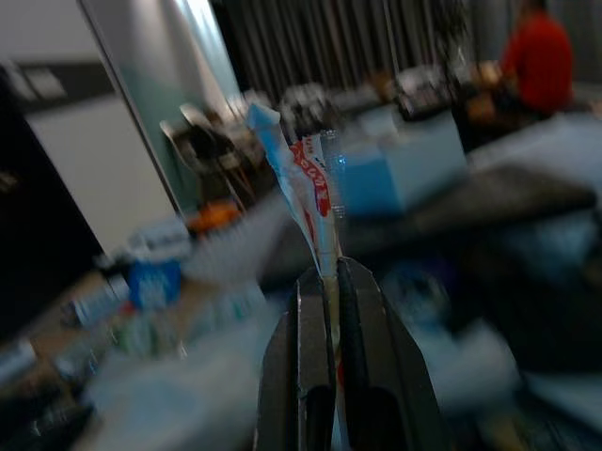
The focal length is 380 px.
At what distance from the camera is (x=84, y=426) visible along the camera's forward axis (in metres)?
0.304

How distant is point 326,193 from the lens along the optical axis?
10.9 cm

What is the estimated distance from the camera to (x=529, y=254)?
0.275 meters

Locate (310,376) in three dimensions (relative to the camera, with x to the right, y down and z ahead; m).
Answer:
(0.002, 0.027, 0.067)

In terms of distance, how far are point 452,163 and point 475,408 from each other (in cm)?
17.4

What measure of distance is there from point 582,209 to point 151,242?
2.305 ft

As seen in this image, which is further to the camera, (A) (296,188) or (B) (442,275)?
(B) (442,275)

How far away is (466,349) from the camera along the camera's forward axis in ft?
0.806

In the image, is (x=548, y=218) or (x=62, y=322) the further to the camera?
(x=62, y=322)

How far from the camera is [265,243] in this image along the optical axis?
15.21 inches

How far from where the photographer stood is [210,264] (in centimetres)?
39.4

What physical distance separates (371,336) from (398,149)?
0.225 metres

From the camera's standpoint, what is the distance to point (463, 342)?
0.816ft

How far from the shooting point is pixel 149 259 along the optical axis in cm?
69.3

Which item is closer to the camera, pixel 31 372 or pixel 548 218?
pixel 548 218

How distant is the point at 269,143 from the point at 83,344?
47.4 cm

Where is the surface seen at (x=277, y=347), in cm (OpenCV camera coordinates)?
(-0.5, 2.5, 7.7)

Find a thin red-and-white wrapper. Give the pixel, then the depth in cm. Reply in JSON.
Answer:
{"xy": [307, 193], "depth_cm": 11.0}
